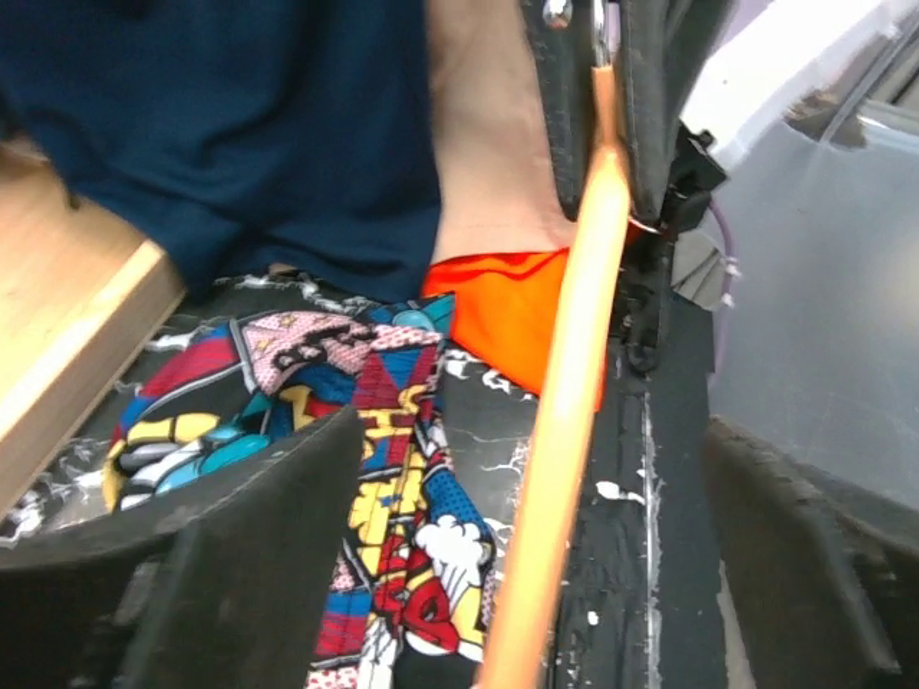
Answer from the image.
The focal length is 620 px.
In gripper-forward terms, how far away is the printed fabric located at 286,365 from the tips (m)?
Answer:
It's 0.136 m.
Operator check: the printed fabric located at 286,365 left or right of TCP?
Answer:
It's left for the printed fabric located at 286,365.
